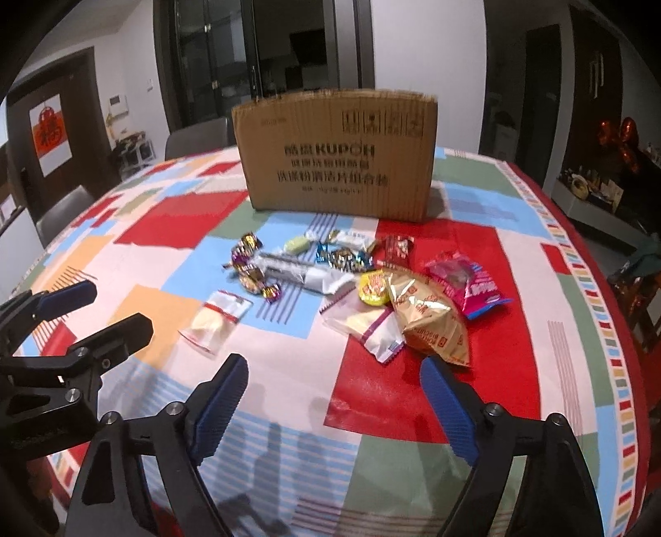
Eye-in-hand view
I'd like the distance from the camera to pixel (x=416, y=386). Approx. 6.1 inches
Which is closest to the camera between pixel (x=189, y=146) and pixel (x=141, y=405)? Pixel (x=141, y=405)
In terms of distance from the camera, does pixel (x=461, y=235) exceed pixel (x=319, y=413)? Yes
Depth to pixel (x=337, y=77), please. Approx. 47.8 inches
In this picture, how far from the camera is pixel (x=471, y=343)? Approx. 6.8 inches
